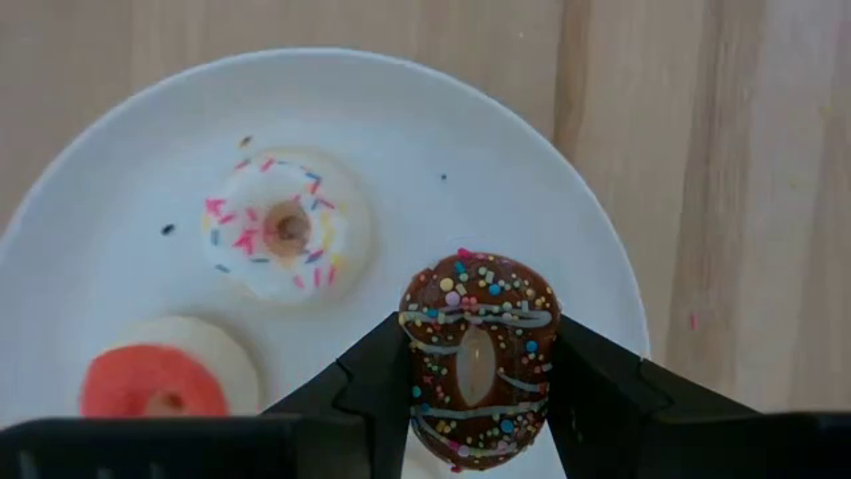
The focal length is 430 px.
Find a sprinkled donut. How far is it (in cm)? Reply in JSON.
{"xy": [480, 317], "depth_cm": 8.5}
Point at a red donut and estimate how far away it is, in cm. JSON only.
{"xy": [146, 378], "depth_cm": 11.9}
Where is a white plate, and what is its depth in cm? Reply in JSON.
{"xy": [96, 274], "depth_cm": 13.3}
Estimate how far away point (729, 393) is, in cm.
15.0
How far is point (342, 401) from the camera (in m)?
0.06
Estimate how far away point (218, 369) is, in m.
0.12
